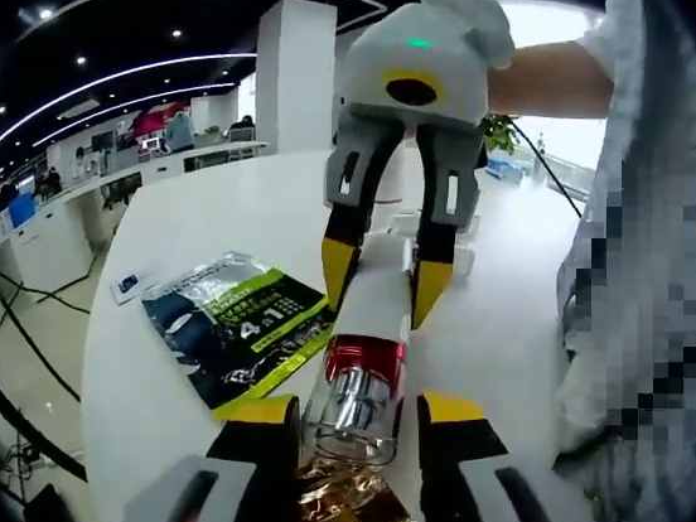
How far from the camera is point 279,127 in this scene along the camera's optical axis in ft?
8.329

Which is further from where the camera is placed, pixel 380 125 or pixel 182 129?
pixel 182 129

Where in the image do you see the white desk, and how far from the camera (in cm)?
(228, 226), 32.7 cm

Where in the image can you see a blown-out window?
[556, 32]

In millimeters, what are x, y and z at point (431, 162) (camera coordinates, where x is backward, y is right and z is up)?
(-154, 52, 63)

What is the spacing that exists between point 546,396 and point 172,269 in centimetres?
32.9

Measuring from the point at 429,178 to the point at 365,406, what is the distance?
5.30 inches

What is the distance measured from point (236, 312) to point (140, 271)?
0.513 feet

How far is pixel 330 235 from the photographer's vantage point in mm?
168

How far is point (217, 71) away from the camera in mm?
3927

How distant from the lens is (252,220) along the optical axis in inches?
13.48

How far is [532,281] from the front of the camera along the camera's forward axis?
22.0cm

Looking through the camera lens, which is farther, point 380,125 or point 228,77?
point 228,77

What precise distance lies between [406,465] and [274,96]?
3.103 m

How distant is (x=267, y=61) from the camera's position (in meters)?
2.313

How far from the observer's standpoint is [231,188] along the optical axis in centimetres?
51.6

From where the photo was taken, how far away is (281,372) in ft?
0.443

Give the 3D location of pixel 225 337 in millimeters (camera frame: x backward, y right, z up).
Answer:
(-156, -81, -49)

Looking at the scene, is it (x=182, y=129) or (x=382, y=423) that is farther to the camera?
(x=182, y=129)
